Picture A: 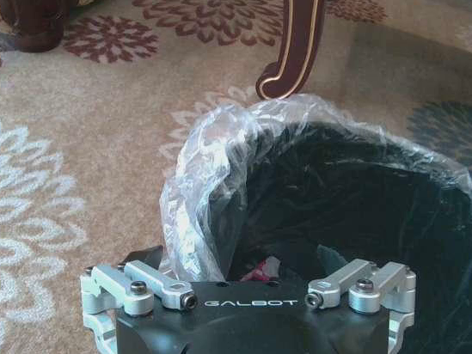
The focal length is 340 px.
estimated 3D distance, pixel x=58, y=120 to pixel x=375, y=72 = 76.1 centimetres
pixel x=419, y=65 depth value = 96.9 centimetres
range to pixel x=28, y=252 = 41.6 centimetres
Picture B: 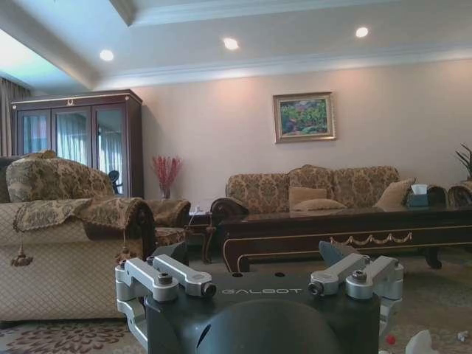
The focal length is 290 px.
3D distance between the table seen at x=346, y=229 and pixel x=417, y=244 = 39.0 centimetres
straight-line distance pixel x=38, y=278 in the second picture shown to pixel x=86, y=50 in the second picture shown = 289.0 centimetres
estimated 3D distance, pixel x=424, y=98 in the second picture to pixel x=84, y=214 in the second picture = 411.8 centimetres
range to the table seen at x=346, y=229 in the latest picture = 161.5 centimetres
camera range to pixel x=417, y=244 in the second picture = 159.1 centimetres
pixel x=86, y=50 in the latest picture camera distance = 340.7 centimetres
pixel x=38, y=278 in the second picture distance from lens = 151.1 centimetres
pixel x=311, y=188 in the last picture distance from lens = 340.3 centimetres
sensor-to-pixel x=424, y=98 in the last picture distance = 373.0 centimetres
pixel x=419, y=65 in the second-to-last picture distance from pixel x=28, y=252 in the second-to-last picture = 104.3 centimetres
